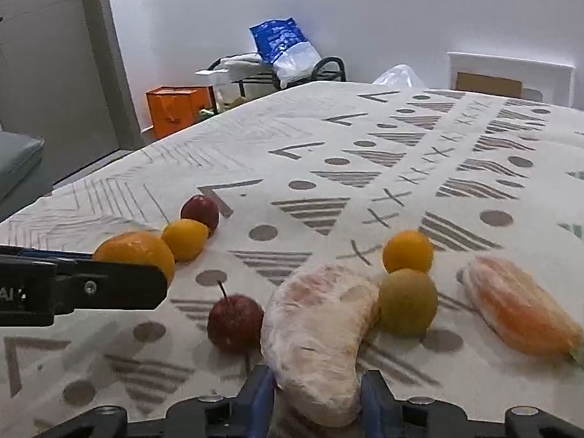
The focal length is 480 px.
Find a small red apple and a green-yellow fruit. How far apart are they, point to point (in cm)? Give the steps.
Small red apple: pixel (234, 319), depth: about 19.4 cm
Green-yellow fruit: pixel (408, 296), depth: about 18.8 cm
Difference across the image: about 7.1 cm
Depth difference = 19.4 - 18.8 = 0.6 cm
Distance = sqrt(difference across the image^2 + depth difference^2) = sqrt(7.1^2 + 0.6^2) = 7.1 cm
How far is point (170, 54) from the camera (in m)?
2.390
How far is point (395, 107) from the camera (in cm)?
45.1
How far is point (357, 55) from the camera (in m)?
1.798
